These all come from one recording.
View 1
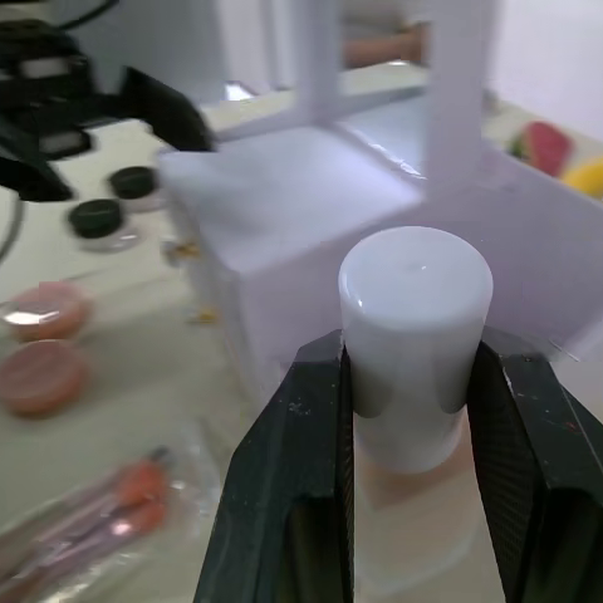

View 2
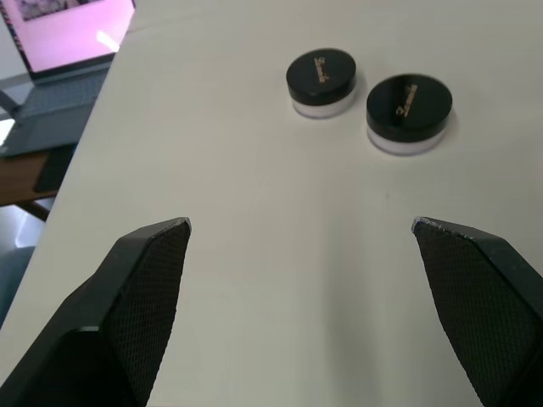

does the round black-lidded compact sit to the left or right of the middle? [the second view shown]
right
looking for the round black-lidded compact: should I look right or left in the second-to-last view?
left
